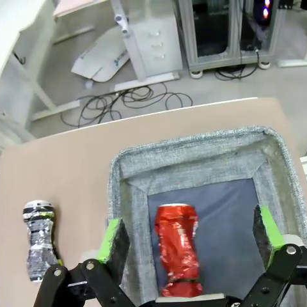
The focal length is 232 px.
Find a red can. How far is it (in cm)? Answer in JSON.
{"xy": [177, 250], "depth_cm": 26.0}
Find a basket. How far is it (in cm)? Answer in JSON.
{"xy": [193, 144], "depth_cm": 29.4}
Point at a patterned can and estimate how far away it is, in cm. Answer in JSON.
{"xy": [40, 239], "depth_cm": 29.3}
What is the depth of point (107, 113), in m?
1.496
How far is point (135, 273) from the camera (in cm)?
28.6
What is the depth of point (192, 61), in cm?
135.9
